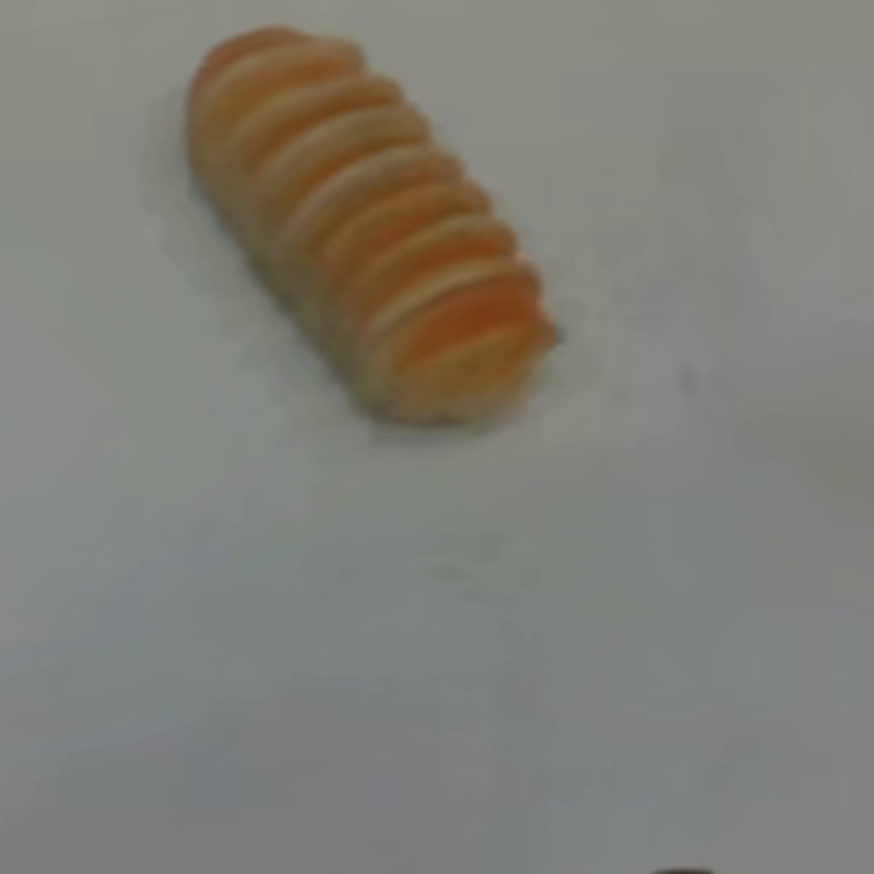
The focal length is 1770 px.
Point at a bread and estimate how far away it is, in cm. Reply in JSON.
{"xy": [371, 224], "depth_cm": 48.7}
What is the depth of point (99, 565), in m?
0.488
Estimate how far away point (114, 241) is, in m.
0.541
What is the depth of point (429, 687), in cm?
46.5
